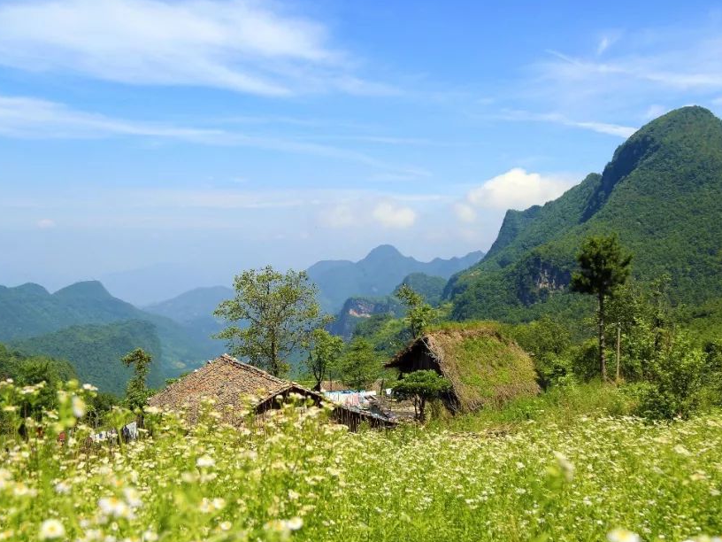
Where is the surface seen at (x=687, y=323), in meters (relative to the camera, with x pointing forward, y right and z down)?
(53.06, 32.94, 5.38)

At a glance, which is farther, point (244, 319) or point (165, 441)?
point (244, 319)

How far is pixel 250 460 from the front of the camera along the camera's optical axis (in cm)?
384

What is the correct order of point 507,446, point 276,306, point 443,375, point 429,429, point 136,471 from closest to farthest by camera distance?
point 136,471, point 507,446, point 429,429, point 443,375, point 276,306

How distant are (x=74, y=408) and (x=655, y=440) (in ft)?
21.5

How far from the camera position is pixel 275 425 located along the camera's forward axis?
578 centimetres

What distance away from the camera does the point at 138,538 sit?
2.51 metres

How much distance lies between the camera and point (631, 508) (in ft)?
13.9

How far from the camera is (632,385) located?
2093cm

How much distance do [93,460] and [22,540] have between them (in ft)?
11.3

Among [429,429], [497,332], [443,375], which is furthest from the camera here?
[497,332]

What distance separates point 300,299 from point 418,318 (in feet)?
30.2

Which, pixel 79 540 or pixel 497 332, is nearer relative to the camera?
pixel 79 540

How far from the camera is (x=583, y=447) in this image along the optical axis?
745 cm

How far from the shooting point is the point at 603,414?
14.6m

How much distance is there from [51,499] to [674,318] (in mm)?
44358

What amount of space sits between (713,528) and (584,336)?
267 feet

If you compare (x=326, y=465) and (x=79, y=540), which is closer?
(x=79, y=540)

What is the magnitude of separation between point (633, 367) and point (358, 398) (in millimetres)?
20293

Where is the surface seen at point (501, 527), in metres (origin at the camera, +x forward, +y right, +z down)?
(4.08, 1.09, 2.00)

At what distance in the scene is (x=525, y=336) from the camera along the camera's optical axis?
49.4m

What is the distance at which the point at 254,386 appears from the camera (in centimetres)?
2249

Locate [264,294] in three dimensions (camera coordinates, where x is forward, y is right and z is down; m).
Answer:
(38.40, -6.91, 1.75)
